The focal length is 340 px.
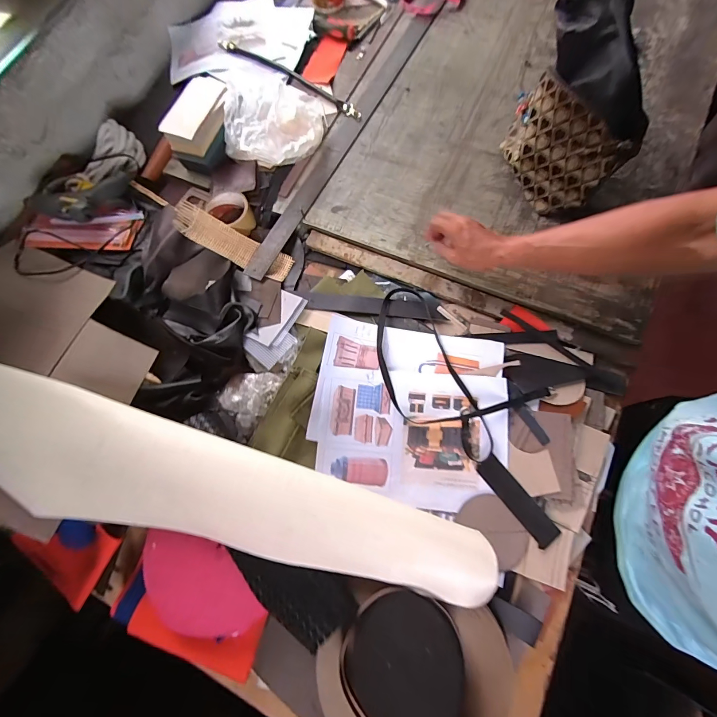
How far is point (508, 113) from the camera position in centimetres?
74.4

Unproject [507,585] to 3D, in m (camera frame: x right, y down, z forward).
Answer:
(0.213, 0.325, 0.492)

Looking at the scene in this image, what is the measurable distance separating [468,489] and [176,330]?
0.585 m

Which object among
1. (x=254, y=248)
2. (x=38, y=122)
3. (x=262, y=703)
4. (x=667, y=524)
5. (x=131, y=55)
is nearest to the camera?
(x=667, y=524)

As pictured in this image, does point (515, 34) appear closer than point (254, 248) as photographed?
No

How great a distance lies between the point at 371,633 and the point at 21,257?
89.1 centimetres

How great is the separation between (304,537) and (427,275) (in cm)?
49.2

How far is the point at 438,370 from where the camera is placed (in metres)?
0.574

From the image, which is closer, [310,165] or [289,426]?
[289,426]

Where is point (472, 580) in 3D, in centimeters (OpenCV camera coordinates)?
(14.0, 27.3, 42.1)

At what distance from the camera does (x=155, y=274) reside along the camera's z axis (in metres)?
0.663

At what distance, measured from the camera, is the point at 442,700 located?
0.389 m

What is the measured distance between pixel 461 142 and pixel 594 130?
0.277 m

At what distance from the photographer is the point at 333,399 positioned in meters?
0.567

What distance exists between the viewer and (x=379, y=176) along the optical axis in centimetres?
73.8

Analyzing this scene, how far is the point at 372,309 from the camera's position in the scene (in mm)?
638

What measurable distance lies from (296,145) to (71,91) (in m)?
0.565

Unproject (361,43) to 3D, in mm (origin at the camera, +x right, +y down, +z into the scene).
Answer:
(7, -775, 845)

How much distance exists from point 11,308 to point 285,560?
0.664 metres

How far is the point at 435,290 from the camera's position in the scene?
2.124 ft

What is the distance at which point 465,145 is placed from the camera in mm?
748

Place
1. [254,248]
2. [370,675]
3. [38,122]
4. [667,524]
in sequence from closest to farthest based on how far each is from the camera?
[667,524], [370,675], [254,248], [38,122]
